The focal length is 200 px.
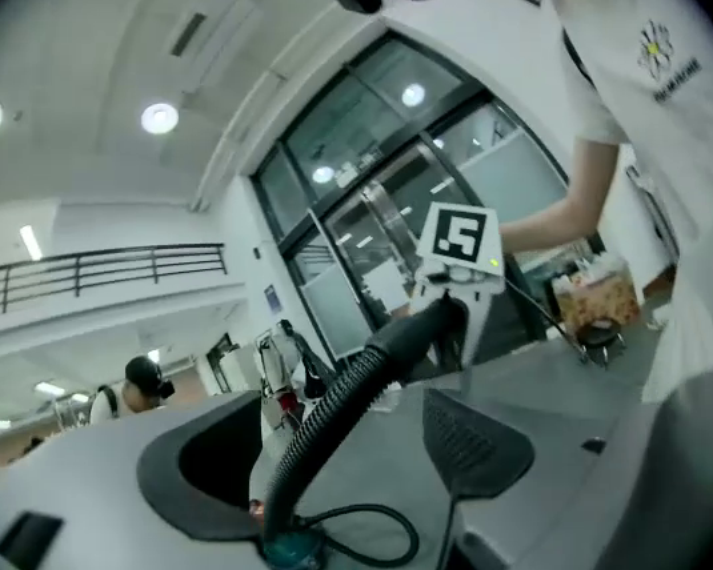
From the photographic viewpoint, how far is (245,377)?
3.21 meters

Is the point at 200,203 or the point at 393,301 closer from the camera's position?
the point at 393,301

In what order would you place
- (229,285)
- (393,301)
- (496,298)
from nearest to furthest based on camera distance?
1. (496,298)
2. (393,301)
3. (229,285)

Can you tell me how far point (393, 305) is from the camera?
2458mm

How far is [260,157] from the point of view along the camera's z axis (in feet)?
10.82

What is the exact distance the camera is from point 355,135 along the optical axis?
2.51 metres

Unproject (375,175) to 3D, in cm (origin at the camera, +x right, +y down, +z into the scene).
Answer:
(23.5, -135.1, 231.3)

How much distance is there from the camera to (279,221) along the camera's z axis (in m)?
3.47

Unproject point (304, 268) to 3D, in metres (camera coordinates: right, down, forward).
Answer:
(-0.866, -0.283, 3.291)

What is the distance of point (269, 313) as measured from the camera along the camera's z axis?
321.6 centimetres

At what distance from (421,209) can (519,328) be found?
165.4 cm

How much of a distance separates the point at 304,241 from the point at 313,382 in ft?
6.98

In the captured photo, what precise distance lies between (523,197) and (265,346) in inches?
144.59

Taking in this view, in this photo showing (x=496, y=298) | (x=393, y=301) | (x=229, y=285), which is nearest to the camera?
(x=496, y=298)

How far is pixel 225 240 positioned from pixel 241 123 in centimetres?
226.5

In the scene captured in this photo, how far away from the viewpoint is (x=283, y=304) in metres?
3.01

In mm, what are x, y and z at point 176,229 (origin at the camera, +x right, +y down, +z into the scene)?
(-3543, -1145, 3109)

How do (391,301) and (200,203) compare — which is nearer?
(391,301)

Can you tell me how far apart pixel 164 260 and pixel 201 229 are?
1131 mm

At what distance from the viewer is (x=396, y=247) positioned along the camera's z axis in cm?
233.1

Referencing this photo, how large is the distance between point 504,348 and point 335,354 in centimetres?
236.2

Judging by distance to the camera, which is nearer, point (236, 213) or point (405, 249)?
point (405, 249)

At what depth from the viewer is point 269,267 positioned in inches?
120.25
